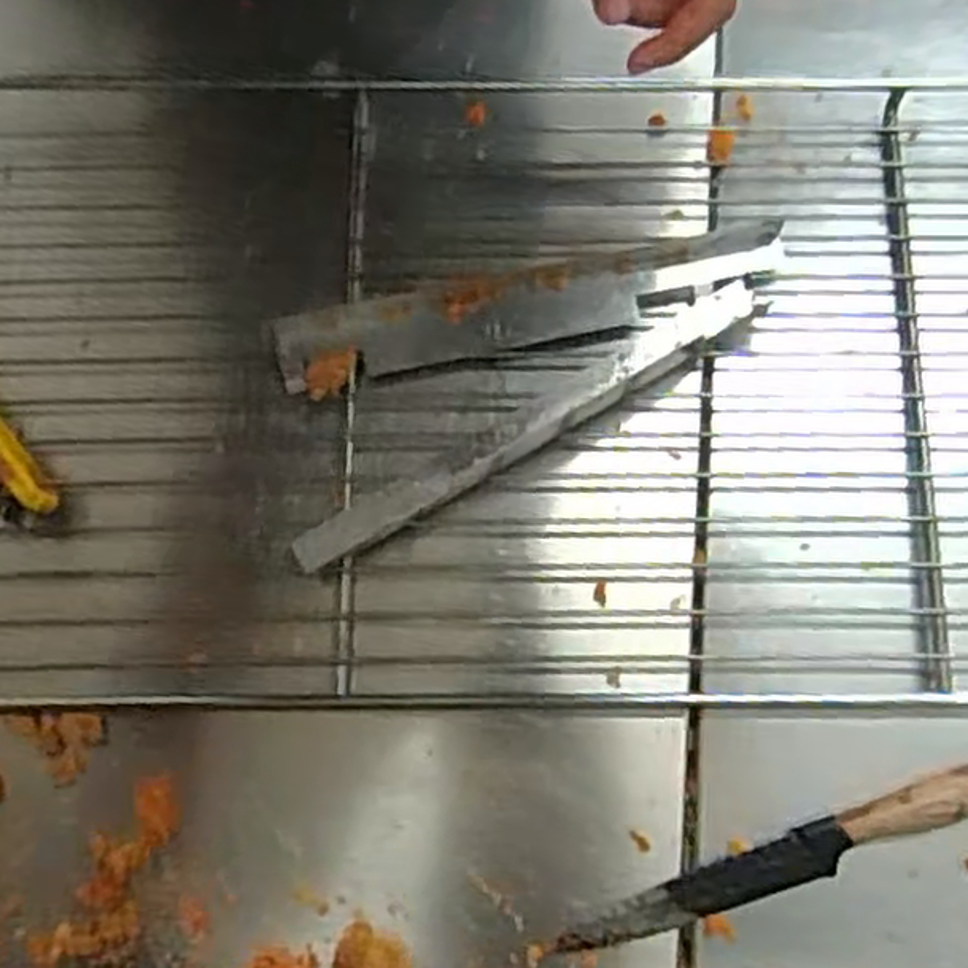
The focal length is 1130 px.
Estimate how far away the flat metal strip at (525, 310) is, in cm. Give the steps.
Endpoints: (275, 365), (782, 246)
True span ≈ 25.3 cm
Span in the image = √((782 − 275)² + (365 − 246)²) = 521 px
Distance = focal length × true span / span in the image = 1130 × 25.3 / 521 = 54.9 cm
